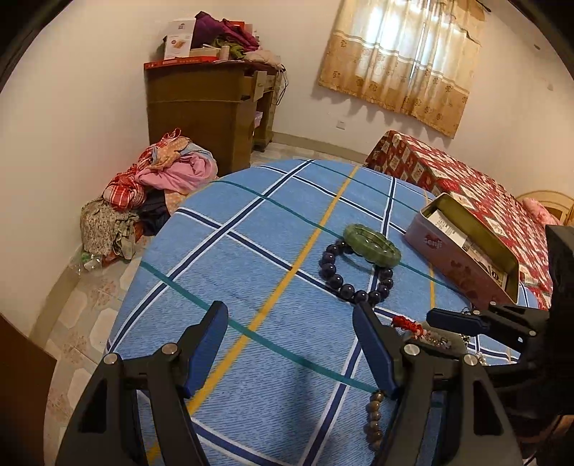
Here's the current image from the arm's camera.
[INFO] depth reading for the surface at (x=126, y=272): 77.8 cm.
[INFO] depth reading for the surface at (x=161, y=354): 6.5 cm.
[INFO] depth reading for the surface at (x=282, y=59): 147.9 cm.
